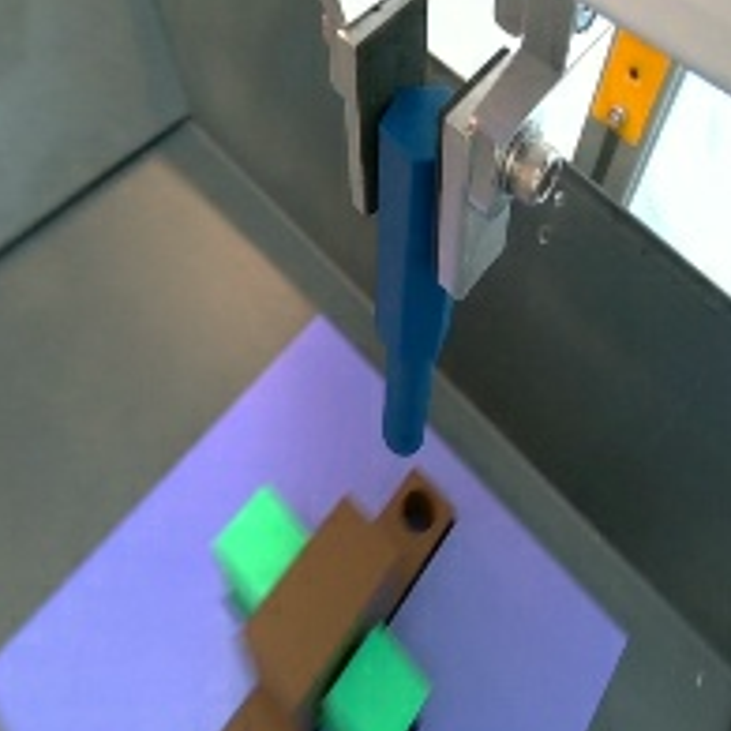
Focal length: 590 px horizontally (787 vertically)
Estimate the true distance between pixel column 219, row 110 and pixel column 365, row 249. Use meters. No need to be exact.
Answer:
About 0.17 meters.
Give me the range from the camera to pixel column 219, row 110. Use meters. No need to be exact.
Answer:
It's roughly 0.50 meters from the lens.
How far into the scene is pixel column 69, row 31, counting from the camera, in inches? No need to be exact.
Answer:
About 18 inches from the camera.
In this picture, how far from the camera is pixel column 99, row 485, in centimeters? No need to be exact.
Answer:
About 38 centimeters.
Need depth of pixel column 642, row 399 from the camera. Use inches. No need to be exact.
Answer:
I'd say 13 inches.
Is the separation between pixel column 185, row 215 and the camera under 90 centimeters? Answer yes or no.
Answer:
Yes.
